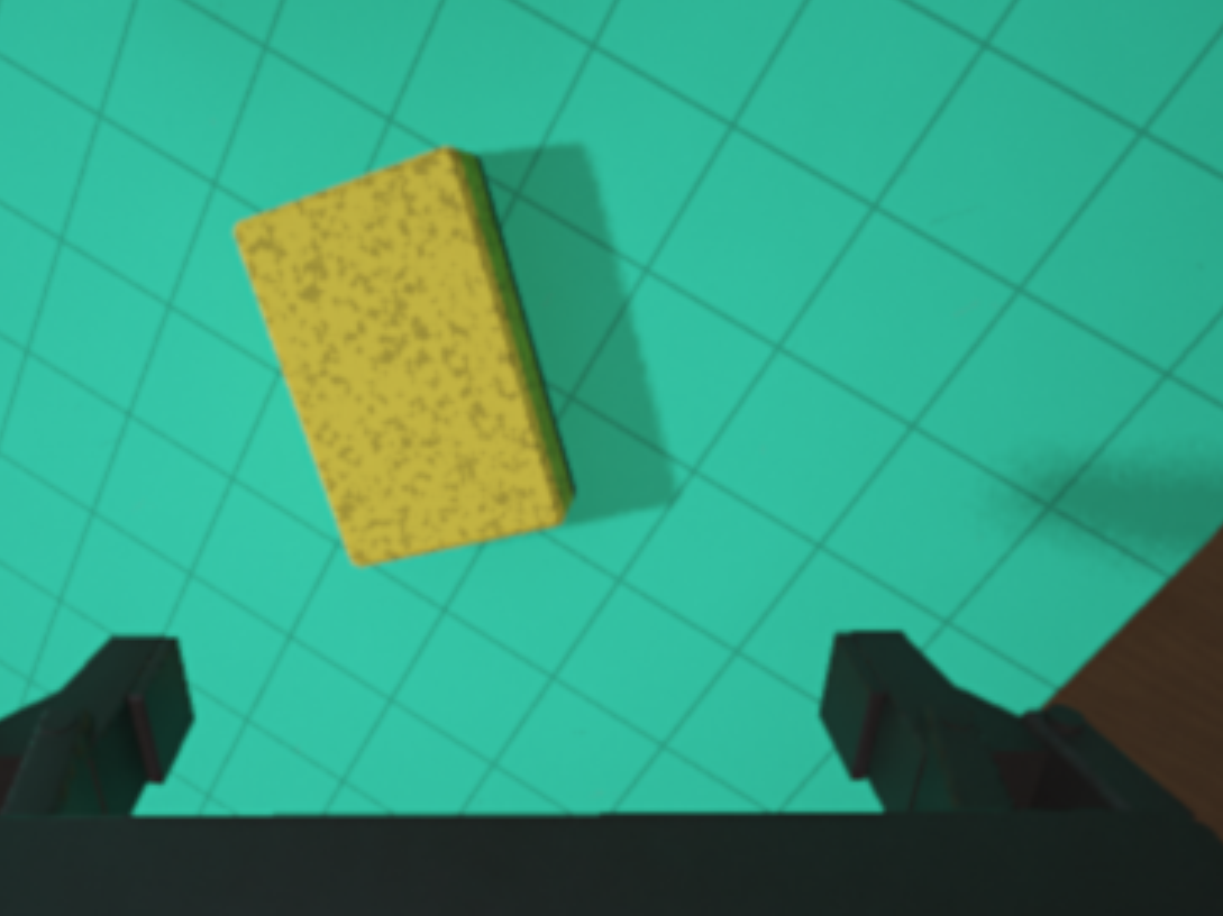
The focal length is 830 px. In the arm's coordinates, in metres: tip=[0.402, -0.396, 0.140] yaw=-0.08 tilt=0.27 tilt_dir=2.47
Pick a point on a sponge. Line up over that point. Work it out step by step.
Sponge: at (412, 358)
Going straight down, the gripper lands at: (594, 474)
Gap right in the picture ≈ -0.047 m
Gap up in the picture ≈ 0.038 m
Picture right, in the arm's axes = (cos(yaw), sin(yaw)) = (cos(-0.08), sin(-0.08)) = (0.997, -0.080)
Picture up, in the arm's axes = (-sin(yaw), cos(yaw)) = (0.080, 0.997)
Move = gap right * picture right + gap up * picture up = -0.047 * (0.997, -0.080) + 0.038 * (0.080, 0.997) = (-0.044, 0.042) m
Goal = tip + move = (0.402, -0.396) + (-0.044, 0.042) = (0.358, -0.354) m
Length of the move = sqrt((-0.044)^2 + 0.042^2) = 0.061 m
Lined up to begin with (within 0.02 m)? 0.061 >= 0.02, so no
